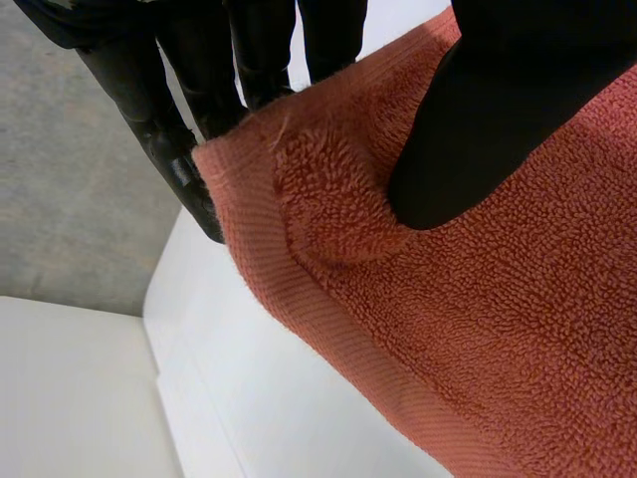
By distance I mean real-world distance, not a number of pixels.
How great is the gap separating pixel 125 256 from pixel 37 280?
0.109 m

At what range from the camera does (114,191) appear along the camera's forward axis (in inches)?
20.46

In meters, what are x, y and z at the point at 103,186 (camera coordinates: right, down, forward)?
(-0.284, -0.073, 0.509)

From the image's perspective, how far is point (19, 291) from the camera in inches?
19.59

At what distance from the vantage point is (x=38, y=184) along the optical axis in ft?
1.539

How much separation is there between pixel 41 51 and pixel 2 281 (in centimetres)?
28.0

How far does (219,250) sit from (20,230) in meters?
0.259

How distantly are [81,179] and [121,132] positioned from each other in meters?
0.078

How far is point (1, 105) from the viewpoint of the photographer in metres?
0.420

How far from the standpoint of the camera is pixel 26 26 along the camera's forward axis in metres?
0.406

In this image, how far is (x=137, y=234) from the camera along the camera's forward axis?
1.839ft

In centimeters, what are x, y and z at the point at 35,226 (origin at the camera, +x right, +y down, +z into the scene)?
(-35.6, -2.0, 48.5)

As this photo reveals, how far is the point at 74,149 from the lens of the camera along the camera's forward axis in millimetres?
473

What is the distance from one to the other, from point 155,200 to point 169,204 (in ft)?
0.066

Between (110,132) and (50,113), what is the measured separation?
65mm

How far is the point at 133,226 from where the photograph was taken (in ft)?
1.812

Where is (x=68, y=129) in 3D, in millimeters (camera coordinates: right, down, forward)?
(-300, -134, 462)

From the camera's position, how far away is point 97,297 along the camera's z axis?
0.561 m
